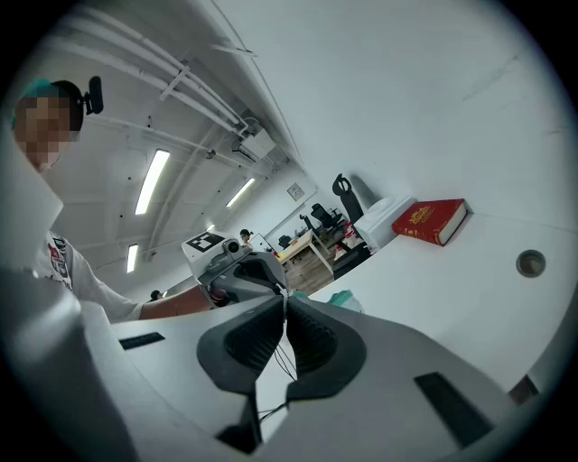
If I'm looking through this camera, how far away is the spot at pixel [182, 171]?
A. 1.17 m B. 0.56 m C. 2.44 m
C.

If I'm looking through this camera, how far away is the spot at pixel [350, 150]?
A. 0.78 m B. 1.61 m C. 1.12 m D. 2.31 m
A.

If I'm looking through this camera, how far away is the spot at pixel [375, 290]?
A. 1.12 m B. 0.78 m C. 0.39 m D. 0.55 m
C.

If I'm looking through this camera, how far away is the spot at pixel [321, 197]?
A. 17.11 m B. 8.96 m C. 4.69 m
C.

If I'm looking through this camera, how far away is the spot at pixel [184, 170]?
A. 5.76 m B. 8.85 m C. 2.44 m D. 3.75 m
C.

